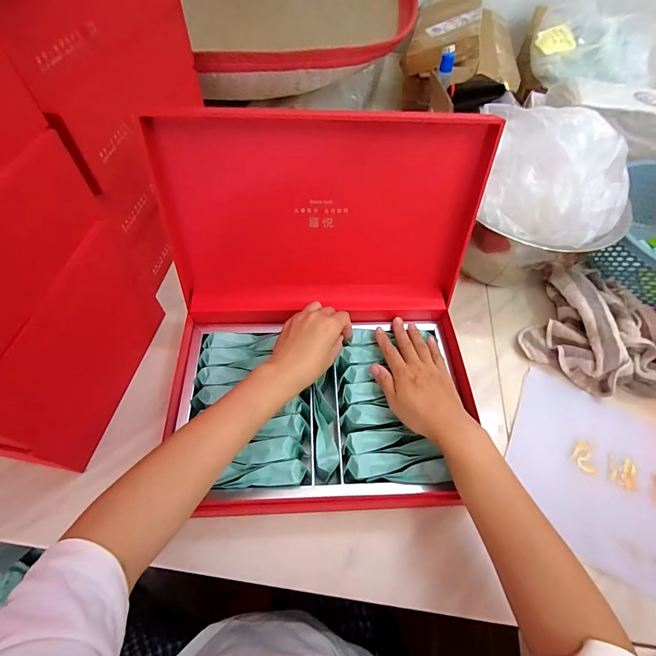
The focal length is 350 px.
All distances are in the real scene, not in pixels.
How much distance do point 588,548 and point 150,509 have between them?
0.482 m

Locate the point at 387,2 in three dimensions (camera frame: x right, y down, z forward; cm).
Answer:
(16.2, -89.3, 98.4)

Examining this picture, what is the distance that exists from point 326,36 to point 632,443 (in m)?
1.238

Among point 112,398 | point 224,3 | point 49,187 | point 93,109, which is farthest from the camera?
point 224,3

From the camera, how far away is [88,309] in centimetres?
41.8

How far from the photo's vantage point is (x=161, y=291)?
1.893 feet

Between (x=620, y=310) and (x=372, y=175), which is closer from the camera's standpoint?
(x=372, y=175)

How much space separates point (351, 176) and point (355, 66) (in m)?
0.521

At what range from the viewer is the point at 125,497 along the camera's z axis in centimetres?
27.9

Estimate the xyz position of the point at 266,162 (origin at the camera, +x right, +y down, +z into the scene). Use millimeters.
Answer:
(-78, -210, 454)

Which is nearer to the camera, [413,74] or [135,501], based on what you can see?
[135,501]

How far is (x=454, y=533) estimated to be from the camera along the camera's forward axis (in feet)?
1.317

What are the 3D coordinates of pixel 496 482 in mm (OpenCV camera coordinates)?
(155, 142, 325)

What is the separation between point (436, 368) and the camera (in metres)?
0.430

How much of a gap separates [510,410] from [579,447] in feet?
0.307

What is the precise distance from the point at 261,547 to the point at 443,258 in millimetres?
418

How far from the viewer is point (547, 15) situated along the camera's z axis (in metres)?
0.857

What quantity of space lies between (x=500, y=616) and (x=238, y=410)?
0.339m

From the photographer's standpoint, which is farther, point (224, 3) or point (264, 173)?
point (224, 3)

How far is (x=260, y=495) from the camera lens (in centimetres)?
37.9

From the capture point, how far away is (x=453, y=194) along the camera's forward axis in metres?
0.446

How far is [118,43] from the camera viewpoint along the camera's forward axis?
424 millimetres

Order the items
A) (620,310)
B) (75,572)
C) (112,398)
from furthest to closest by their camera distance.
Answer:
(620,310)
(112,398)
(75,572)
